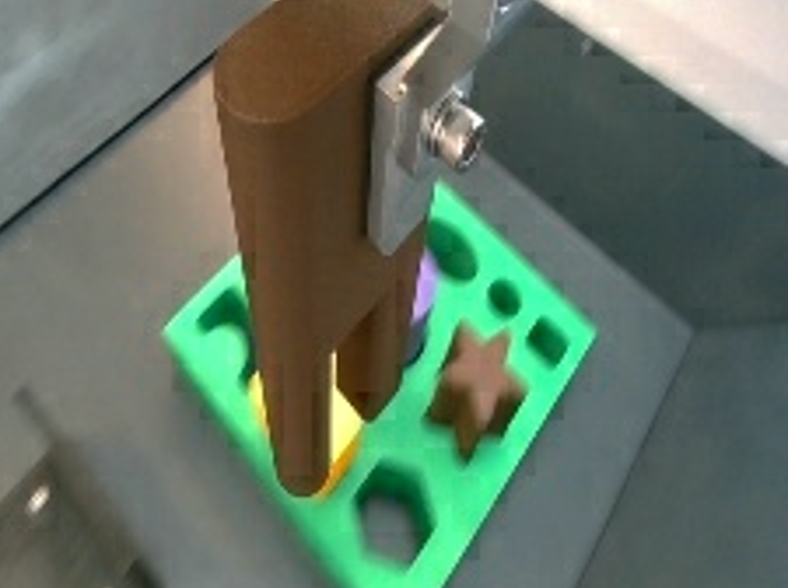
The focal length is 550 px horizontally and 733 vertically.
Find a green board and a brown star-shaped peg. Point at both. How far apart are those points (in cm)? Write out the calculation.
Green board: at (411, 463), depth ≈ 36.4 cm
Brown star-shaped peg: at (478, 397), depth ≈ 33.0 cm
Offset in the image plane ≈ 5.2 cm
Depth offset = 36.4 - 33.0 = 3.4 cm
Straight-line distance = √(offset in the image plane² + depth offset²) = √(5.2² + 3.4²) = 6.2 cm
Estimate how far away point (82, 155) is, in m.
0.519
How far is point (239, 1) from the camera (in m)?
0.602
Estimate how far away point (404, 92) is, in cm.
11.0
